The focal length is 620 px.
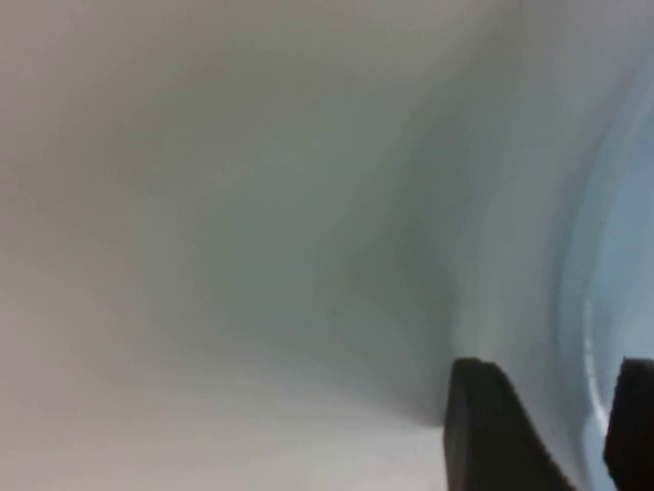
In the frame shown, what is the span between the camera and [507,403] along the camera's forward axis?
0.309ft

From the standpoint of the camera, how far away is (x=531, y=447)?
8.3 cm

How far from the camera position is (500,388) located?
0.326 ft

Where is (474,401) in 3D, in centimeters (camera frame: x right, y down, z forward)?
(2.2, 2.3, 9.5)

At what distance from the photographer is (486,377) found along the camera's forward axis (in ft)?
0.34

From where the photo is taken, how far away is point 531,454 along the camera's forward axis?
81 millimetres

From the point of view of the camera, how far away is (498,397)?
0.10m

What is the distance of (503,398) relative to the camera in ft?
0.31

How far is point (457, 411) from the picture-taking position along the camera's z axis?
0.11 meters

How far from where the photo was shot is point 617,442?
0.384 feet

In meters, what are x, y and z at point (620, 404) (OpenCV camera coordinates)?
(0.054, 0.028, 0.117)
